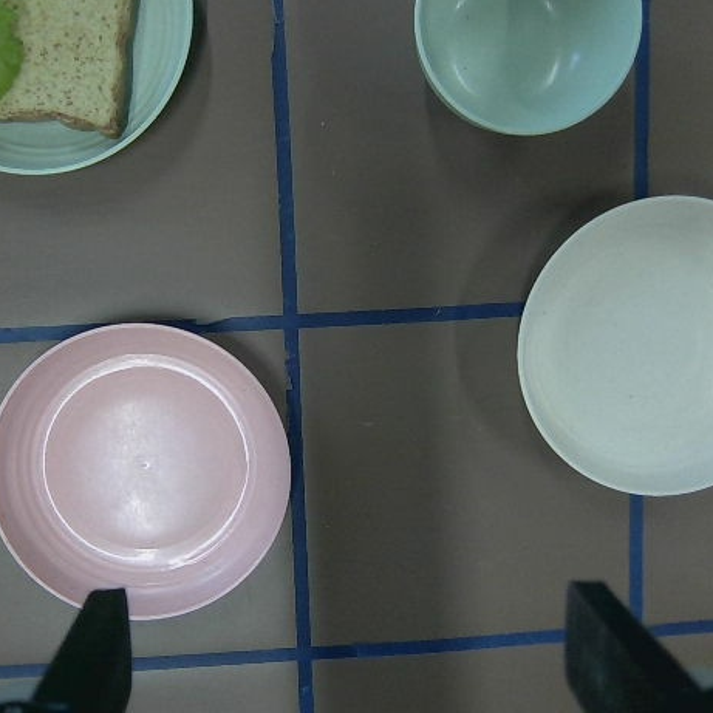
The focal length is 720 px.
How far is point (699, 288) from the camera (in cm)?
49.1
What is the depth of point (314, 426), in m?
0.502
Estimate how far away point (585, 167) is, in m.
0.487
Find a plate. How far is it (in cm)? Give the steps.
Pixel: (648, 341)
Endpoints: (648, 198), (648, 494)
Size in pixels = 494 - 198 = 296 px
Physical size ≈ 19.9 cm
Distance from the camera = focal length * physical size / size in pixels = 720 * 19.9 / 296 = 48.4 cm
